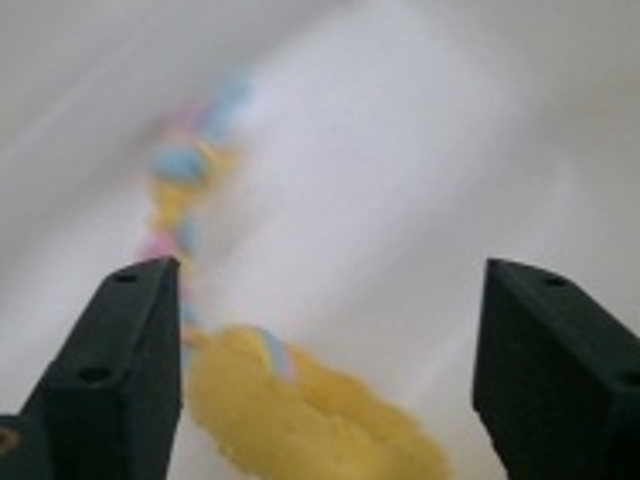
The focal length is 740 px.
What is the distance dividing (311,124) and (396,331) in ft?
0.247

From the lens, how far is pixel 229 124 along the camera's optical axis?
24.7 centimetres

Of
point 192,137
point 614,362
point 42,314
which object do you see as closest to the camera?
point 614,362

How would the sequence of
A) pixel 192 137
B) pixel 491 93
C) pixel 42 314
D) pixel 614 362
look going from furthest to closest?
pixel 491 93
pixel 192 137
pixel 42 314
pixel 614 362

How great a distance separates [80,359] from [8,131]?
16.9cm

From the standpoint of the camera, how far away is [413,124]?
0.261 m

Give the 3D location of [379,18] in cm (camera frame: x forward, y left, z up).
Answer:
(26.8, -2.0, 7.8)

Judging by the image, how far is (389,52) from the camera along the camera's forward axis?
26.6 cm

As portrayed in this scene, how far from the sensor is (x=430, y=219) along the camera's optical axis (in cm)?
25.4

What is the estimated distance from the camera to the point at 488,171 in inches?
10.31

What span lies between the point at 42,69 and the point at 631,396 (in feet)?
0.653

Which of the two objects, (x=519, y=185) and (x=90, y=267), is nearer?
(x=90, y=267)

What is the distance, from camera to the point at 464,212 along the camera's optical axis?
0.257 metres

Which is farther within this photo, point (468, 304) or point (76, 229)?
point (468, 304)

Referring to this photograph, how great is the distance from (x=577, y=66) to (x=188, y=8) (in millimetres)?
128

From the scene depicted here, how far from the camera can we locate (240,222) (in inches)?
9.47

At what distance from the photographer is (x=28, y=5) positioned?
200 millimetres

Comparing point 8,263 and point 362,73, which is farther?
point 362,73

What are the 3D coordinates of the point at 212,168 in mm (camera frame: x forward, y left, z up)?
(243, 36, 23)

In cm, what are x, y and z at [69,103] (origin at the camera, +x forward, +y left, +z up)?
(23.1, 8.0, 4.3)

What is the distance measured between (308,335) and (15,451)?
0.175 metres

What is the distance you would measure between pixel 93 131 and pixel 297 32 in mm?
79

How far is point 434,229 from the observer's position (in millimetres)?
254
